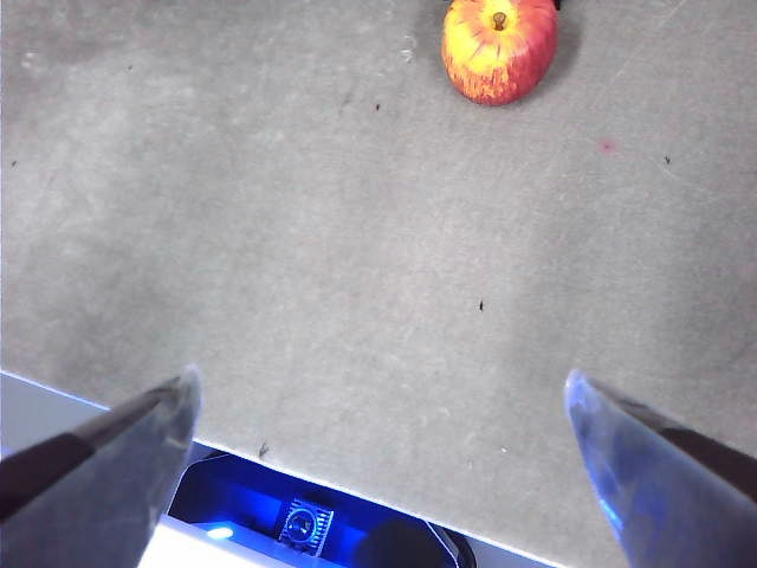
[request] How far must the jaws travel forward to reach the level of the apple located at column 498, row 42, in centimetres?
[reply] 22.6 cm
[request] Operator question: is the apple located at column 498, row 42 to the gripper's left in this view? True or false?
[reply] false
